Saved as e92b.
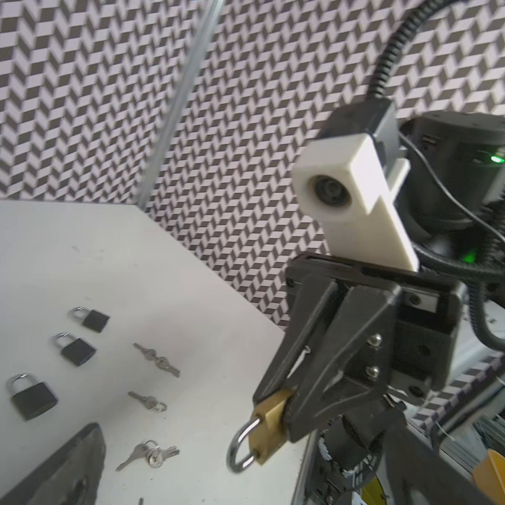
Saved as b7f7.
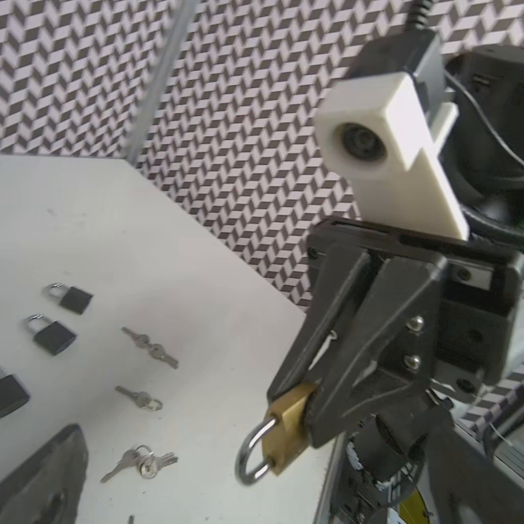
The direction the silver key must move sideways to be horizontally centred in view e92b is right.
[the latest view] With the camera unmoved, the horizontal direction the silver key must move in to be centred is right.
